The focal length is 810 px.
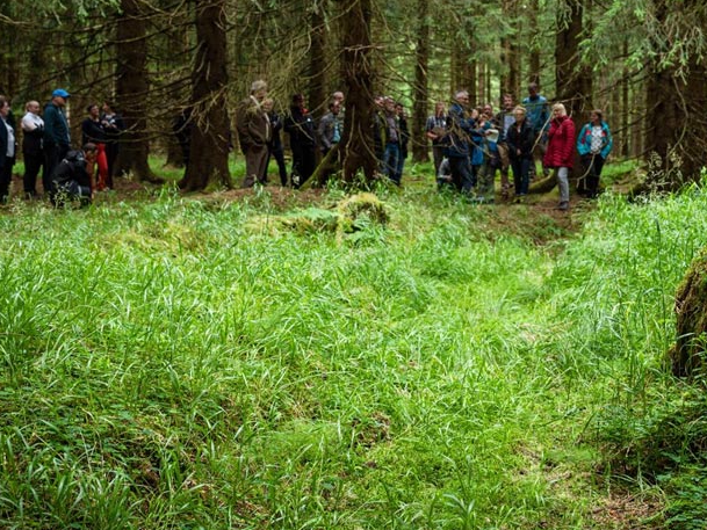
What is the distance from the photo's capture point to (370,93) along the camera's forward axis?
12730 mm

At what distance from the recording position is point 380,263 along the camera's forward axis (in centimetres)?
794

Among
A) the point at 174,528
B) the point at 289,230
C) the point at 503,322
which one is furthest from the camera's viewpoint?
the point at 289,230

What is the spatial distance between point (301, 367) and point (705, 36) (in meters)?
7.95

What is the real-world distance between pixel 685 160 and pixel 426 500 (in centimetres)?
935

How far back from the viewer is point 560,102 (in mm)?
13727

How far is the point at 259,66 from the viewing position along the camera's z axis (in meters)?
12.7

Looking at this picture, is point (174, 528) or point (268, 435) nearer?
point (174, 528)

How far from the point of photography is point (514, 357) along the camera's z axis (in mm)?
6108

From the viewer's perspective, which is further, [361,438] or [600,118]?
[600,118]

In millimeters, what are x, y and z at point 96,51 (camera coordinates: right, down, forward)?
(-4413, -3689, 14073)

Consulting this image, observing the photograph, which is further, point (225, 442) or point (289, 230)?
point (289, 230)

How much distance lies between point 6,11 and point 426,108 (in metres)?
6.66

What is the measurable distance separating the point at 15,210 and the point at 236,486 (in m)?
5.83

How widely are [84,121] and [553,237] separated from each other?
837cm

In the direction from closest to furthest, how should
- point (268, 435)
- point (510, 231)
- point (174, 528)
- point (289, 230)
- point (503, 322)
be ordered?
1. point (174, 528)
2. point (268, 435)
3. point (503, 322)
4. point (289, 230)
5. point (510, 231)

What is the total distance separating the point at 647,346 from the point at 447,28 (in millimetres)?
8448

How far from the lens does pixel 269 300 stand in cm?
645

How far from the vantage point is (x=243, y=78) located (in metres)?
12.8

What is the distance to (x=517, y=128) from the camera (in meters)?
14.4

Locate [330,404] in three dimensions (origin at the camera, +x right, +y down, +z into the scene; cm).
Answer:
(-14, 87, 518)

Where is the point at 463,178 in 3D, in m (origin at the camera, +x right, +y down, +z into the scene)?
(2.02, -1.59, 14.64)

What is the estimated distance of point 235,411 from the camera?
4.80 m
